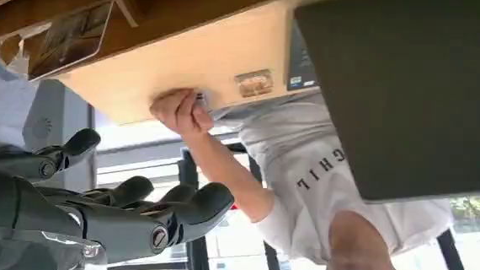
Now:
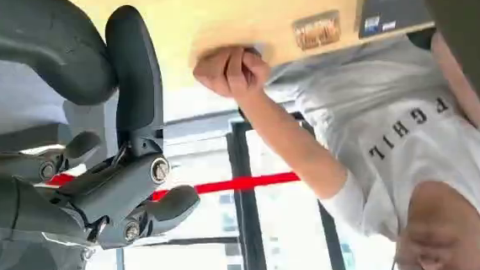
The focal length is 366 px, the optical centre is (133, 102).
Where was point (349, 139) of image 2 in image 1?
[281, 171]
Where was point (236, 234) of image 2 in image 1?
[184, 260]
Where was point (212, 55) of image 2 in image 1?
[169, 94]
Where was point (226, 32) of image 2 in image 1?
[181, 80]
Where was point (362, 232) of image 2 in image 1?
[292, 256]
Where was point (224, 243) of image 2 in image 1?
[172, 269]
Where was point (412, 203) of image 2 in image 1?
[331, 230]
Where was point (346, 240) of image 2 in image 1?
[285, 266]
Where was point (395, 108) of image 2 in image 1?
[320, 146]
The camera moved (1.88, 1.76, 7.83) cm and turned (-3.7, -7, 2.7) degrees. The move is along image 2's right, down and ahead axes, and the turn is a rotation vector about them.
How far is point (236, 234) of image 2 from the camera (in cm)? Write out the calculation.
Same point in image 1: (184, 260)
Lens distortion: small
Without the rotation = (184, 260) rotated by (3.7, 7, -2.7) degrees = (236, 233)
Parallax in y = 233 - 234 = -1 px, too small to triangulate
Estimated depth ≈ 338.1 cm
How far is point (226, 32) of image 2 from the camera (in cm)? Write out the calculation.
Same point in image 1: (181, 80)
Lens distortion: small
Without the rotation = (181, 80) rotated by (3.7, 7, -2.7) degrees = (226, 52)
Parallax in y = 52 - 32 = 20 px
Pixels from centre = 52 - 102 = -50 px
Depth = (focal length * move down - pixels from centre * move ahead) / parallax = (366 * 1.76 - (-50) * 7.83) / 20 = (644.16 - (-391.5)) / 20 = 1035.66 / 20 = 51.8 cm
